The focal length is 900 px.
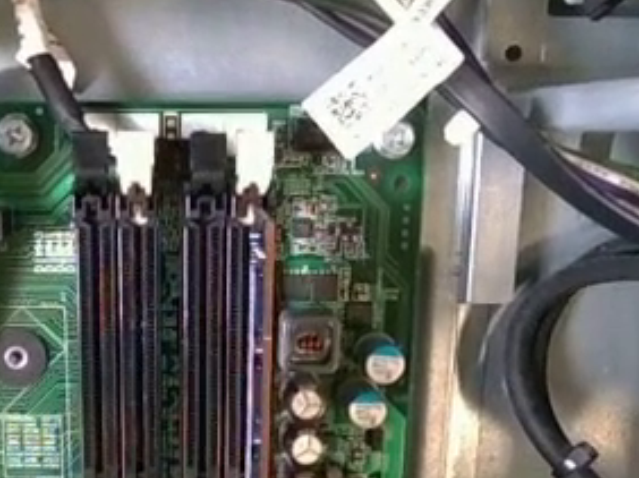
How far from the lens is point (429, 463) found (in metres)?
0.201

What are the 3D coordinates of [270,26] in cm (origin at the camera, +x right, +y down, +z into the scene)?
(-1.0, -4.1, 18.0)

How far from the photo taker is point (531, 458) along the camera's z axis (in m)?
0.209

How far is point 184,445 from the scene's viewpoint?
17.3 cm

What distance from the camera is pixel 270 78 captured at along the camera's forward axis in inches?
7.14

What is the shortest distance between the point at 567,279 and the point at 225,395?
0.077 metres

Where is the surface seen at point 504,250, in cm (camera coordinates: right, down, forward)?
(3.7, 0.3, 19.2)

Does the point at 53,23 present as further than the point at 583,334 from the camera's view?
No

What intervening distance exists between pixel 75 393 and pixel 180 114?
59mm

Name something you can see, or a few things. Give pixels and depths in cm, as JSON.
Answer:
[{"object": "green motherboard", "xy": [10, 363], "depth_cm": 17.1}]

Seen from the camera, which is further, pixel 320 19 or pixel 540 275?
pixel 540 275

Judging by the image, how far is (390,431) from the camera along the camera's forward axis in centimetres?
18.7

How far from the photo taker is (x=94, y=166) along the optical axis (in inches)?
5.96

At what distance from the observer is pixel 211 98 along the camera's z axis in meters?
0.180

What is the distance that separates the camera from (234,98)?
7.10 inches

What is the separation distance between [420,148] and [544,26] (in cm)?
3.4
